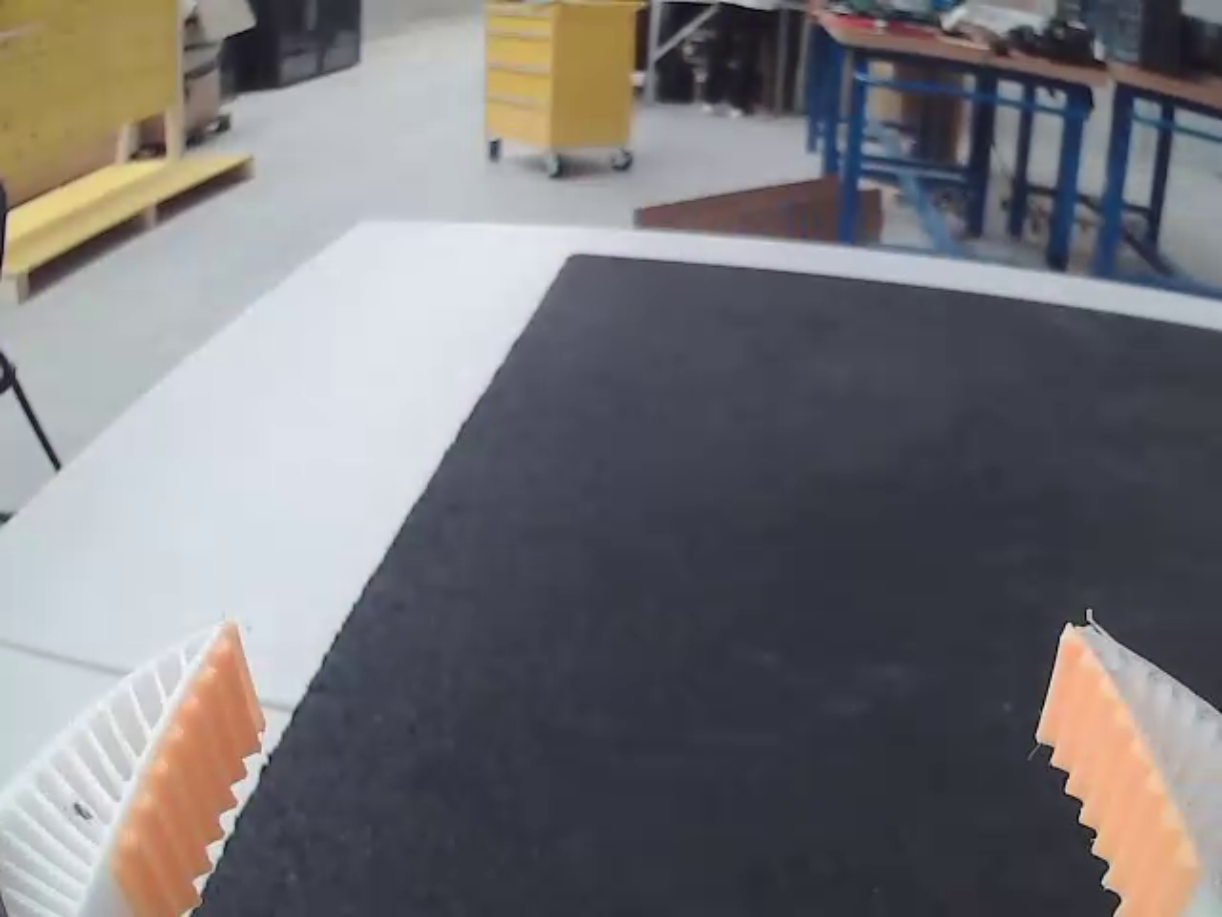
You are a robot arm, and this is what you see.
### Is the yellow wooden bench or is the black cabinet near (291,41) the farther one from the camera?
The black cabinet.

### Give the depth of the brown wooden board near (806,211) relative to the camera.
284.1 cm.

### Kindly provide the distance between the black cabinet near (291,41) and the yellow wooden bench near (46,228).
393.0 cm.

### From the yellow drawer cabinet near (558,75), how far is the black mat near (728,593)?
403.7 cm.

